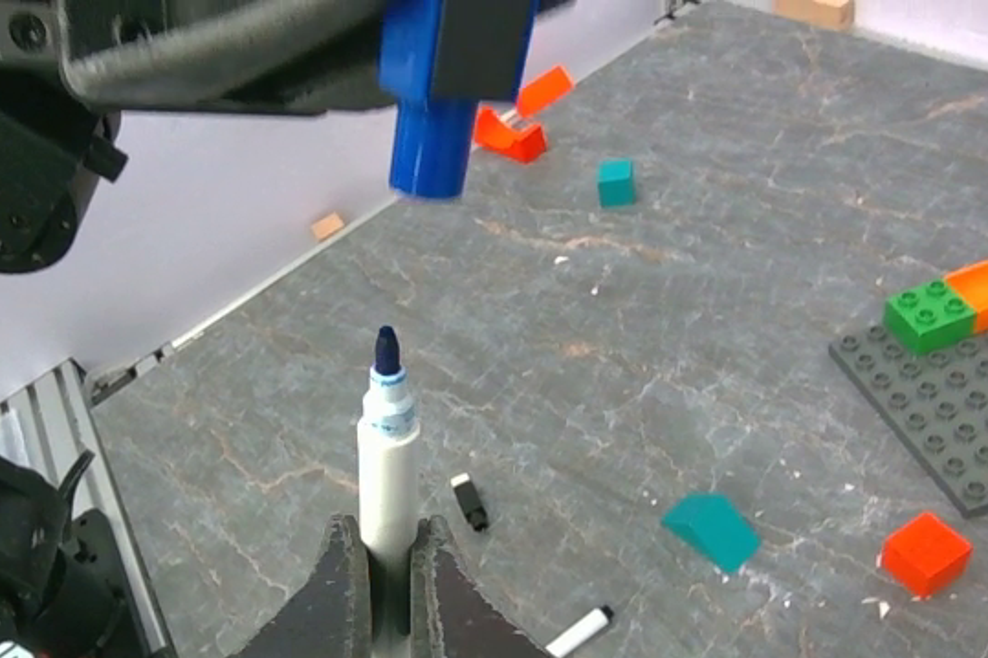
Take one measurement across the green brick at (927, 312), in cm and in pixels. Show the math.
Physical size ≈ 3.6 cm
Edges: (918, 286), (939, 346)
Size in the image = √((939 − 918)² + (346 − 286)²) = 64 px
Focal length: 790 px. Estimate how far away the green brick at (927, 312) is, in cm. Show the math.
Depth = focal length × physical size ÷ size in the image = 790 × 3.6 ÷ 64 = 44.4 cm
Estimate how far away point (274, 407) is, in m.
0.613
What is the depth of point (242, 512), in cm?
55.9
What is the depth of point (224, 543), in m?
0.548
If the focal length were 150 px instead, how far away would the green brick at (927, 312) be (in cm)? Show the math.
Depth = focal length × physical size ÷ size in the image = 150 × 3.6 ÷ 64 = 8.4 cm
